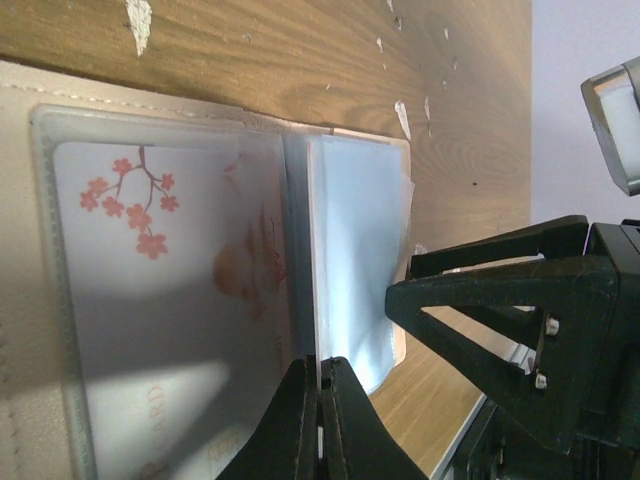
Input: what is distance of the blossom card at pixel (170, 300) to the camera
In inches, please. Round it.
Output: About 4 in
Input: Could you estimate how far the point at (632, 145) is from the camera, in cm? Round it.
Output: About 12 cm
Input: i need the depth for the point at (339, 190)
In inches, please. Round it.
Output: About 5 in
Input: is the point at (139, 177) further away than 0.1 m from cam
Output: No
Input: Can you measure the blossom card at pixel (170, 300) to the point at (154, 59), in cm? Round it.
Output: About 5 cm
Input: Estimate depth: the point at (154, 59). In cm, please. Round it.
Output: About 9 cm
